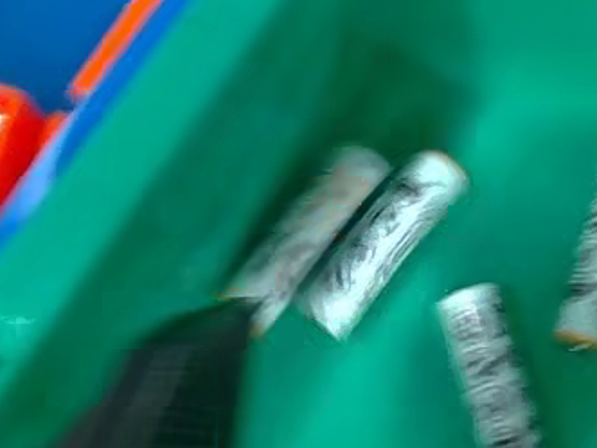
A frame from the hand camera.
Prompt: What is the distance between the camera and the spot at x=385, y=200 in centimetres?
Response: 16.8

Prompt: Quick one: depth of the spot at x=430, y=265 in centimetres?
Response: 18.0

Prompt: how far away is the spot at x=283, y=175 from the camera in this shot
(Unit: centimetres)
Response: 17.0

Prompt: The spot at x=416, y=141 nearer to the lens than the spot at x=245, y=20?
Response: nope

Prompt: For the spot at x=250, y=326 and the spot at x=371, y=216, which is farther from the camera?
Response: spot at x=371, y=216

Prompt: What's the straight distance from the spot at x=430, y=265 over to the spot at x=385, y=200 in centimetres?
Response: 2.4

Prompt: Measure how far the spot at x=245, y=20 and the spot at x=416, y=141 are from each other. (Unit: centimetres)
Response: 8.6

